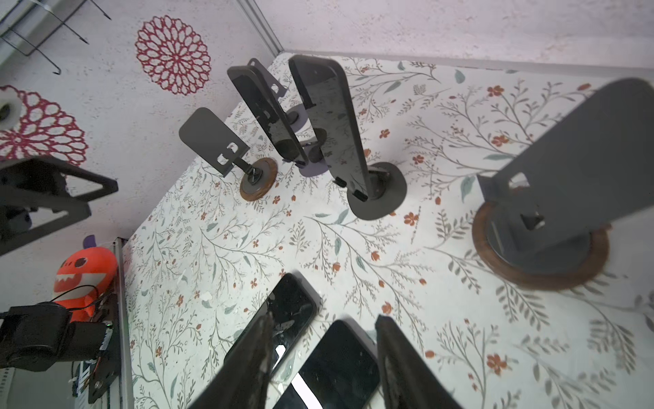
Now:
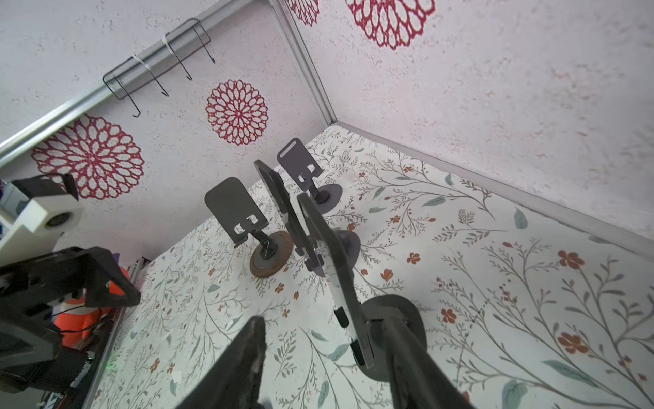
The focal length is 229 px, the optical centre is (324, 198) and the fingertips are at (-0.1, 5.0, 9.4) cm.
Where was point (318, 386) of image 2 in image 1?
[332, 243]
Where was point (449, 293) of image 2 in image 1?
[416, 145]
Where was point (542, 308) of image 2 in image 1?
[480, 128]
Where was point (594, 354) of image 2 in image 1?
[513, 140]
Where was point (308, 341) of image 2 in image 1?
[314, 222]
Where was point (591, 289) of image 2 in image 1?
[509, 104]
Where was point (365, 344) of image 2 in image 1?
[369, 185]
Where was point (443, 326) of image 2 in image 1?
[415, 167]
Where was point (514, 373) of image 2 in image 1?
[466, 172]
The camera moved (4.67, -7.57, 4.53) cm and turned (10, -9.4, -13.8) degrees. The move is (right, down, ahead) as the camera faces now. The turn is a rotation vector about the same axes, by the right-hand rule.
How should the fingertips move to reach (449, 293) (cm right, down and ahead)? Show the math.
Match in image 1: (416, 145)
Lens distortion: small, but non-square pixels can throw off triangulation
Estimated depth ≈ 25.3 cm
Right of the camera ≈ 13.8 cm
Down from the camera ≈ 9.9 cm
Offset = (right, down, depth) − fingertips = (13.8, 9.9, 25.3) − (-0.1, 5.0, 9.4) = (13.9, 4.9, 15.9) cm
Is that point where the fingertips would close? no
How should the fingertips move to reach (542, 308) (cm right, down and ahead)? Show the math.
Match in image 1: (480, 128)
Lens distortion: small, but non-square pixels can throw off triangulation
Estimated depth ≈ 21.0 cm
Right of the camera ≈ 20.1 cm
Down from the camera ≈ 9.5 cm
Offset = (right, down, depth) − fingertips = (20.1, 9.5, 21.0) − (-0.1, 5.0, 9.4) = (20.2, 4.5, 11.6) cm
Is that point where the fingertips would close? no
